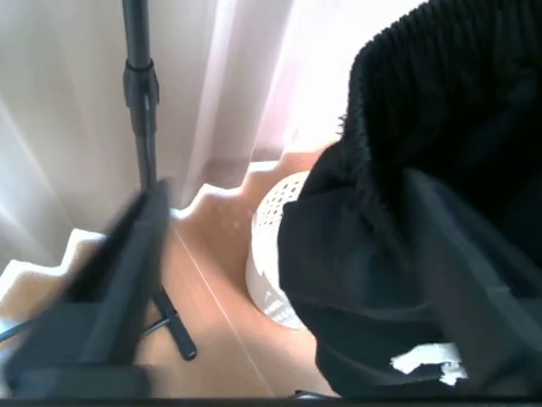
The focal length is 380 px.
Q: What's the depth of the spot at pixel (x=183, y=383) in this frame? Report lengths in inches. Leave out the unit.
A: 39.5
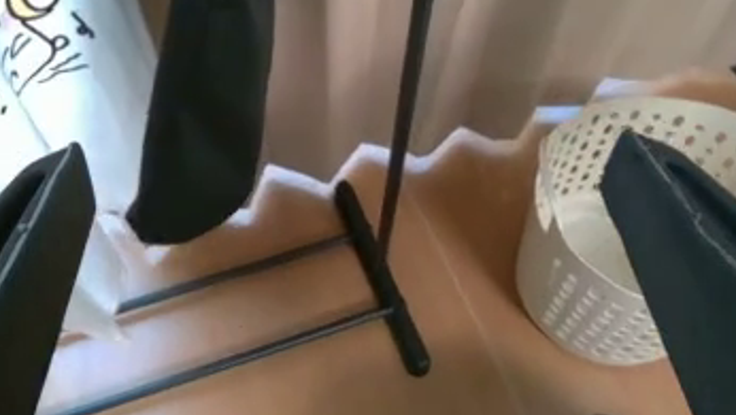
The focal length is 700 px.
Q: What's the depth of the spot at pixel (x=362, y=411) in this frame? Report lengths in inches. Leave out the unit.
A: 48.2
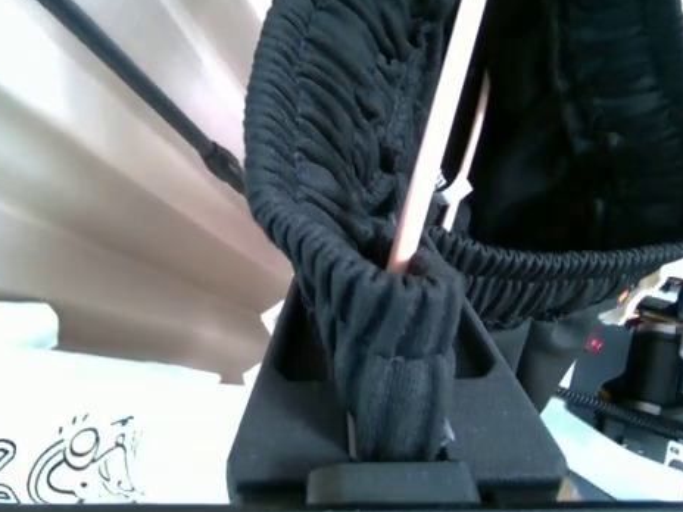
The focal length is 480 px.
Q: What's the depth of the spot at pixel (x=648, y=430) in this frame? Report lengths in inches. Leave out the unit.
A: 34.7
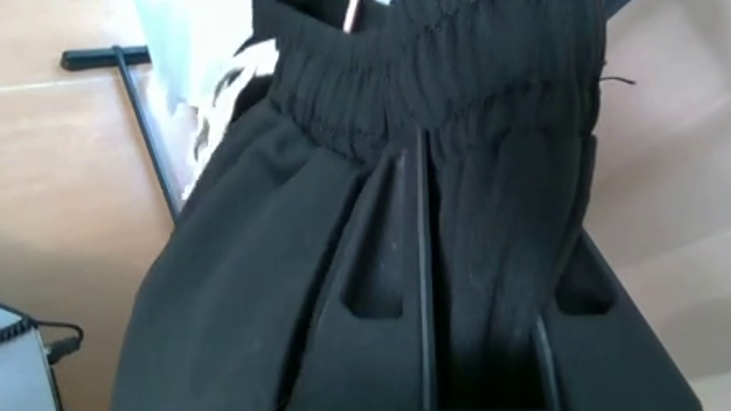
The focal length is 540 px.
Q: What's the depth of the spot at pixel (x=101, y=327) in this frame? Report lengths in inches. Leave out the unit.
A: 46.0
